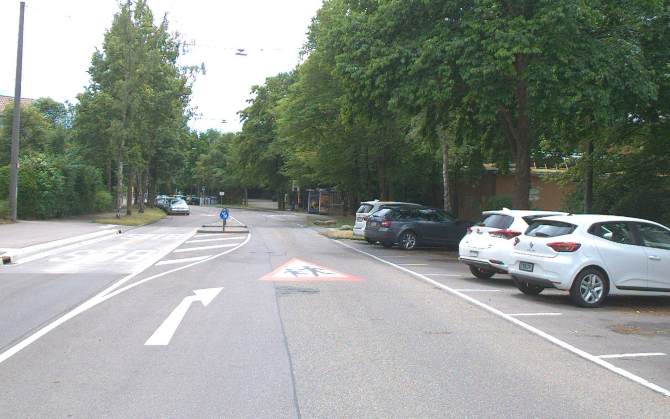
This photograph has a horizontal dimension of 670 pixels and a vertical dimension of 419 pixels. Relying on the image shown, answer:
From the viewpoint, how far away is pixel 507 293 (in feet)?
41.7

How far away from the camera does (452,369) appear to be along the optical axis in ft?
22.3

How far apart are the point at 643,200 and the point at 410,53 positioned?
13505 mm

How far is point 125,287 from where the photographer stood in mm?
12089

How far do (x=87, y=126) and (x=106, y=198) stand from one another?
12570 millimetres

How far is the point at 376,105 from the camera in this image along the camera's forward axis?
88.6ft

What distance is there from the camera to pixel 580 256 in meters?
11.0

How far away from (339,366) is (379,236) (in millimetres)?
17508

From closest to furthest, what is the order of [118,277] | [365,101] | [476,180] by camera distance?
[118,277] → [365,101] → [476,180]

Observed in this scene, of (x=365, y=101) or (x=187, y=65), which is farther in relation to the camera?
(x=187, y=65)

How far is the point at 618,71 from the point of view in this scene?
69.8 feet

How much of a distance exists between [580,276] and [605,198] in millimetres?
21977

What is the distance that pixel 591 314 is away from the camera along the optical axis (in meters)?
10.7

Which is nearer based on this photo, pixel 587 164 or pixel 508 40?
pixel 508 40

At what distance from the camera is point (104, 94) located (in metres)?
41.0

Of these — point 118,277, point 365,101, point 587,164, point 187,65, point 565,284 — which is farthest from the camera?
point 187,65

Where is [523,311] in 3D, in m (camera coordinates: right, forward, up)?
(2.78, 10.58, -1.44)

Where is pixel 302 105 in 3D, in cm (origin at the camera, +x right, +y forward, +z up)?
(-212, 4549, 639)

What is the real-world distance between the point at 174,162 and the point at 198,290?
62498mm

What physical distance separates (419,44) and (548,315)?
12.9 meters

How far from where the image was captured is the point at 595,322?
32.7 feet

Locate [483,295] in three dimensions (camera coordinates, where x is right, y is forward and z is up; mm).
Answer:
(2549, 12275, -1405)

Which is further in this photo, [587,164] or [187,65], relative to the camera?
[187,65]
